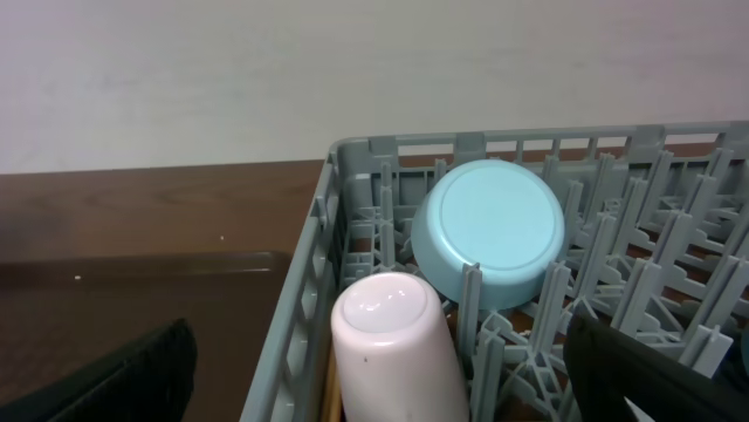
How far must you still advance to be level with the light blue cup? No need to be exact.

17 centimeters

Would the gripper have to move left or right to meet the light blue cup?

Right

